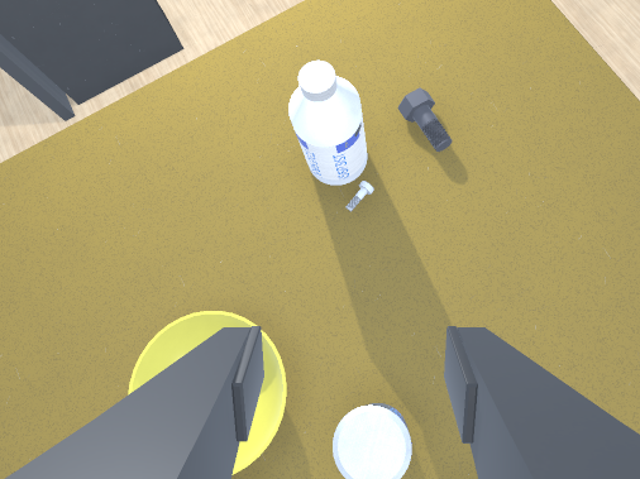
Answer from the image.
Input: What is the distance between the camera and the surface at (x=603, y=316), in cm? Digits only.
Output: 48.6
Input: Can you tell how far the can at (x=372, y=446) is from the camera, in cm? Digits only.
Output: 35.8
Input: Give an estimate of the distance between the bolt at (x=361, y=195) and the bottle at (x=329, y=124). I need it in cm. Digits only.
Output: 11.0
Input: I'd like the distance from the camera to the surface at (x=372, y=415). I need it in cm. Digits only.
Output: 36.4
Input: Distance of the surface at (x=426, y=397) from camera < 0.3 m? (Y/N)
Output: N.
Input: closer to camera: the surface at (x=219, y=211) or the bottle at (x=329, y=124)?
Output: bottle at (x=329, y=124)
